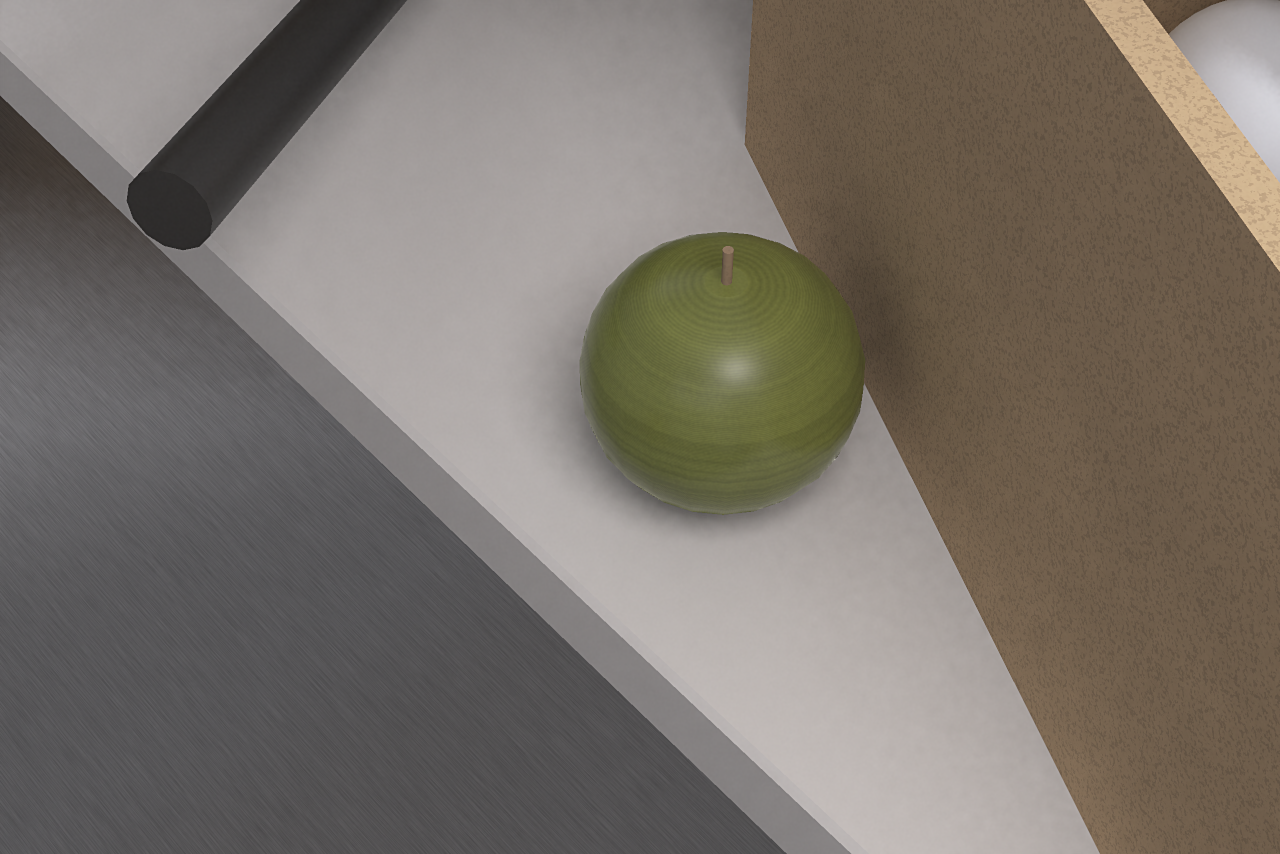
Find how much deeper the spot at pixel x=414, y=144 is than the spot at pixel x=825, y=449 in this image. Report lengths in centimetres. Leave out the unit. 11.5
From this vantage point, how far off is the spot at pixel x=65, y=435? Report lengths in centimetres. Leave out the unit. 144.7
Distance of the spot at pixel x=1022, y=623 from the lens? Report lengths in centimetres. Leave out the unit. 42.7
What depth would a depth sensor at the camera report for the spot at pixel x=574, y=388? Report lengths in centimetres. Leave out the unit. 49.8
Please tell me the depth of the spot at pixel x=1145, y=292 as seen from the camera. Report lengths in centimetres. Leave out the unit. 33.3
